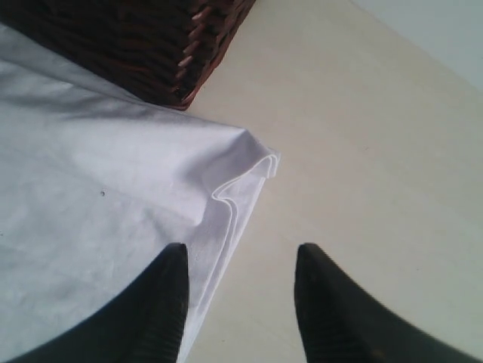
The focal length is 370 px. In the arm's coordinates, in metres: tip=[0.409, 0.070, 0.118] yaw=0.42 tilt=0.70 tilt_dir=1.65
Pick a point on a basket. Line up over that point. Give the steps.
Basket: at (158, 48)
Spot straight below the gripper: (176, 273)
Error right in the picture: about -0.027 m
Error up in the picture: about 0.130 m
Picture right, in the arm's axes = (cos(yaw), sin(yaw)) = (cos(0.42), sin(0.42)) = (0.913, 0.408)
Picture up, in the arm's axes = (-sin(yaw), cos(yaw)) = (-0.408, 0.913)
Move = error right * picture right + error up * picture up = -0.027 * (0.913, 0.408) + 0.130 * (-0.408, 0.913) = (-0.078, 0.108) m
Goal = tip + move = (0.409, 0.070) + (-0.078, 0.108) = (0.331, 0.178) m
Length of the move = sqrt((-0.078)^2 + 0.108^2) = 0.133 m
Lined up before the move (within 0.02 m)? 0.133 >= 0.02, so no
